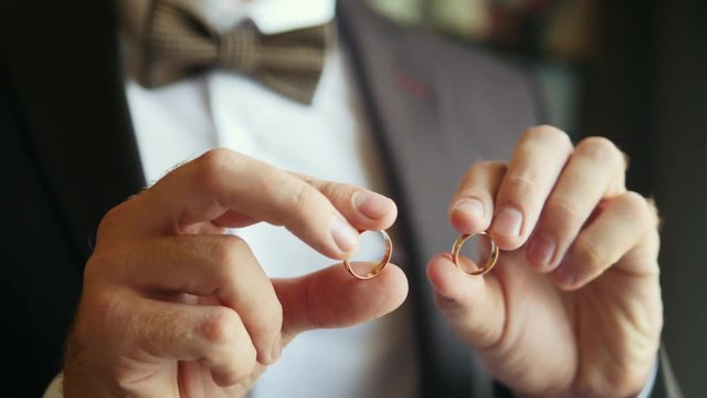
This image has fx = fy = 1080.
Question: What gripper opening do I need for the gold wedding ring @ (x=380, y=262)?
Answer: 2.0 cm

Question: What's the distance to the gold wedding ring @ (x=380, y=262) from the camera position?
Answer: 42.6 cm

